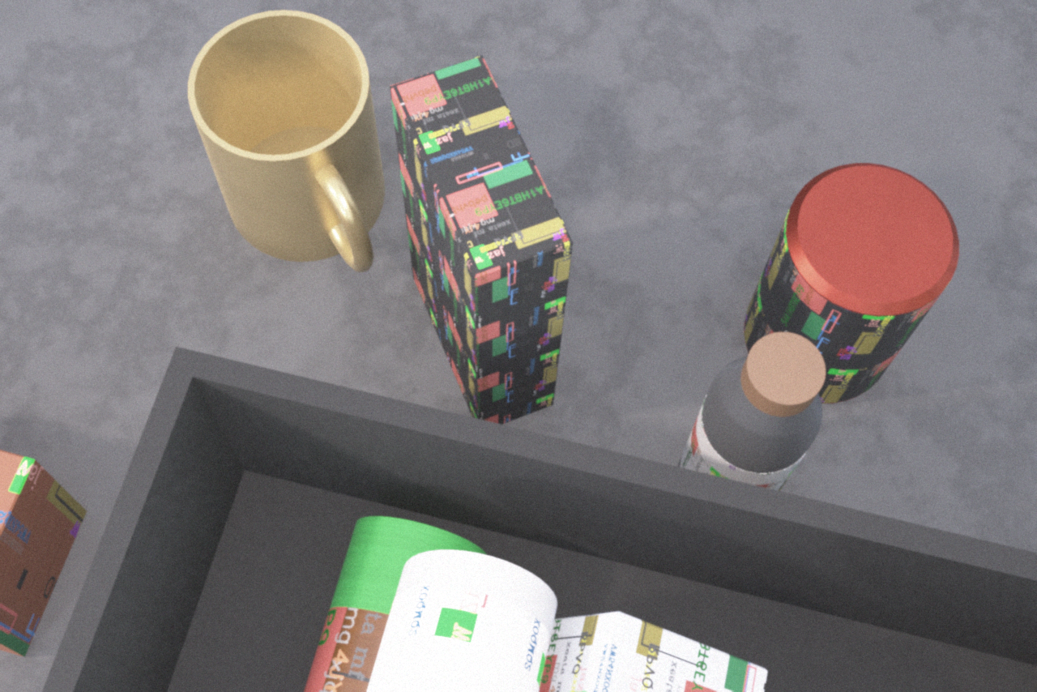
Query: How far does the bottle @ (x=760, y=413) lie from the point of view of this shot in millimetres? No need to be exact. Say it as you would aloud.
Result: five hundred four millimetres
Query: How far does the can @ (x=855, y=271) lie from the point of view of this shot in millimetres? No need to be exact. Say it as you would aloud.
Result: five hundred forty-two millimetres
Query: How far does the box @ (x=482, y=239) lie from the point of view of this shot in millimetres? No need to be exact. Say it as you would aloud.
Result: four hundred seventy-eight millimetres
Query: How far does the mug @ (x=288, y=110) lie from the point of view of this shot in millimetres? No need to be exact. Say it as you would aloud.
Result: six hundred seventy-four millimetres
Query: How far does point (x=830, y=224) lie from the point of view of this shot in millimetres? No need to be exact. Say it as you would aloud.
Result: five hundred fifty-one millimetres
